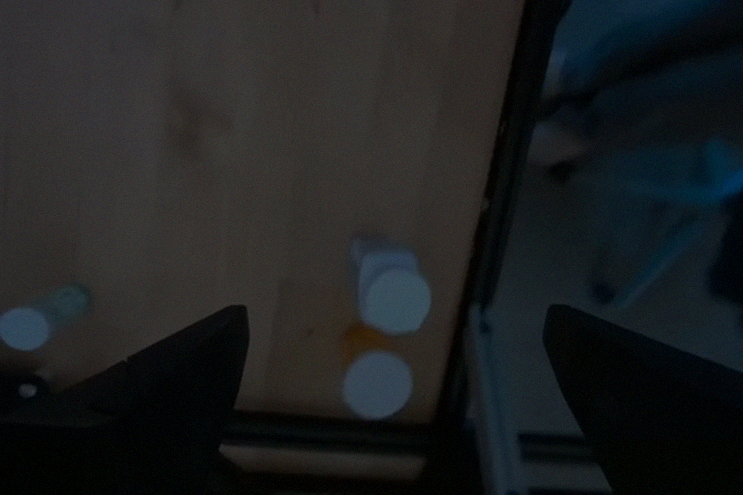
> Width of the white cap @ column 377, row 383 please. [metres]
Approximately 0.046m.
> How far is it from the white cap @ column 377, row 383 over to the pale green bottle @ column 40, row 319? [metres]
About 0.204m, straight-line.
